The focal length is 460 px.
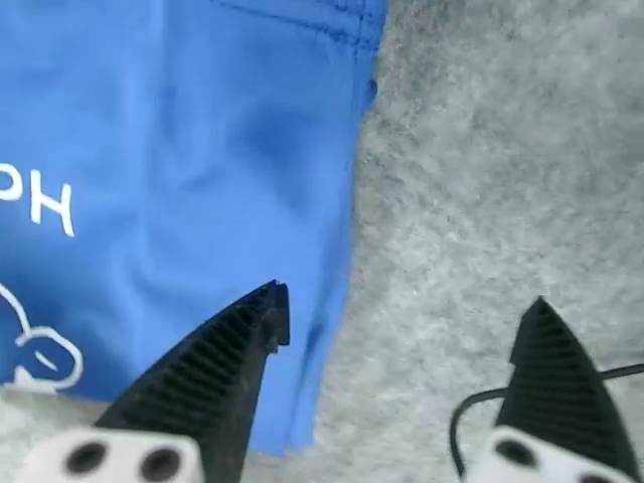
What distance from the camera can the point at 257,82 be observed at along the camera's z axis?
0.484 feet

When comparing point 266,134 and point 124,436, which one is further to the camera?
point 266,134

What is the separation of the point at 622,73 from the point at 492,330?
101 mm

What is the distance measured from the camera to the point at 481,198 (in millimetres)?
162

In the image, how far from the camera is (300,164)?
158mm

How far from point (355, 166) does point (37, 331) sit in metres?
0.143

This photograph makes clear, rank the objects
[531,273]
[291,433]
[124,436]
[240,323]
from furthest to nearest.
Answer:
[291,433] > [531,273] > [240,323] > [124,436]

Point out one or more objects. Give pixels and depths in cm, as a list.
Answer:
- blue shirt (152, 152): 15.9 cm

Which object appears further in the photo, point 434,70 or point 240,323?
point 434,70

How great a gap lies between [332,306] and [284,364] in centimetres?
3.6

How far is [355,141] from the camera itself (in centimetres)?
15.6

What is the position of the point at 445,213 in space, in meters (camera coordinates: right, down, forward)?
(0.046, -0.008, 0.165)

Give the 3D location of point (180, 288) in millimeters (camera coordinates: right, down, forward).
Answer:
(-54, 21, 181)

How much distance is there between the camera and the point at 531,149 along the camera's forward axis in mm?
153

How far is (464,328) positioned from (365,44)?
11.5cm

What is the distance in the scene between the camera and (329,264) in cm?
17.5

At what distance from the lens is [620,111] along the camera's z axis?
0.145 meters

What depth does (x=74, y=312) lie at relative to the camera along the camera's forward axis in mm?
183
